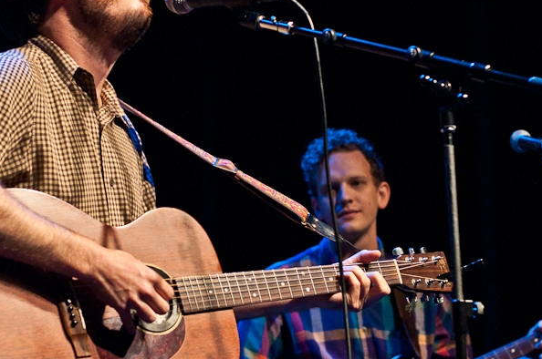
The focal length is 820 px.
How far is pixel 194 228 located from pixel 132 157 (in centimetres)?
33

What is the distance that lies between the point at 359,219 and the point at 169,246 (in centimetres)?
237

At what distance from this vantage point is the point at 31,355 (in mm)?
1936

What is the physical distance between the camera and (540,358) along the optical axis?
4356 mm

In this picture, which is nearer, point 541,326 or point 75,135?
point 75,135

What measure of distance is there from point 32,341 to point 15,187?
1.50ft

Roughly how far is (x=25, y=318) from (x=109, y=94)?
0.95m

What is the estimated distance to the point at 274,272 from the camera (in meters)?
2.63

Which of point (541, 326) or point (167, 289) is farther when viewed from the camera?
point (541, 326)

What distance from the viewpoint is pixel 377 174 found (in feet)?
16.1

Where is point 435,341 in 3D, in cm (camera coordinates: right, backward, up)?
(87, -439, -86)

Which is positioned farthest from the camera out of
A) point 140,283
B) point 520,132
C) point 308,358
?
point 308,358

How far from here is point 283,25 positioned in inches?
92.7

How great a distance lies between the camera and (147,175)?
280 cm

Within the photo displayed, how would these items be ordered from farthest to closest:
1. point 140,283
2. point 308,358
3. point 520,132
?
point 308,358 → point 520,132 → point 140,283

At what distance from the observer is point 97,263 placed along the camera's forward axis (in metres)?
2.06

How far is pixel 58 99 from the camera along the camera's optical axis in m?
2.38

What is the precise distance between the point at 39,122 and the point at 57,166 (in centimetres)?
13

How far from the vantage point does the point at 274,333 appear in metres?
4.27

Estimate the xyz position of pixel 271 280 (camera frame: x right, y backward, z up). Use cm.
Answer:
(0, -262, -32)

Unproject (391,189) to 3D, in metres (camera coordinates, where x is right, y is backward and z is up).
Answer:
(0.84, -5.80, -0.07)

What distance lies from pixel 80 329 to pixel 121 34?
1067 millimetres

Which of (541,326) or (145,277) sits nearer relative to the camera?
(145,277)
